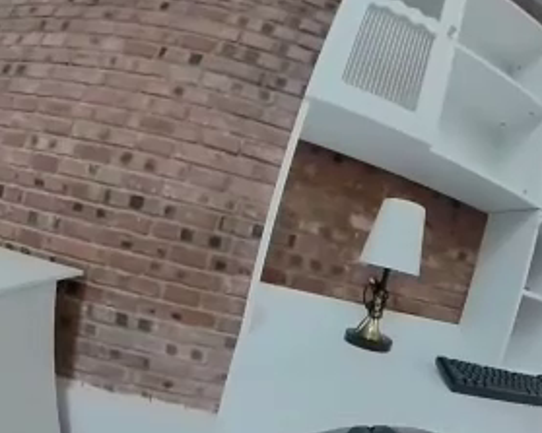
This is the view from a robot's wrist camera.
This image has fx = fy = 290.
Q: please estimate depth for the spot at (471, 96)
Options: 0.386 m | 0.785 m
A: 0.785 m
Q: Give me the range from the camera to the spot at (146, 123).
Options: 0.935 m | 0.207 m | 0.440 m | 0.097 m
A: 0.935 m
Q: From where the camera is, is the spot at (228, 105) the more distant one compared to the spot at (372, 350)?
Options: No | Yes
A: Yes
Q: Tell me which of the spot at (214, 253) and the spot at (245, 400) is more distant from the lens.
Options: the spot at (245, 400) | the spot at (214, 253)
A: the spot at (214, 253)
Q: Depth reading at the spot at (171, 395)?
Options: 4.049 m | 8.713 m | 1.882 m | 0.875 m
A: 0.875 m
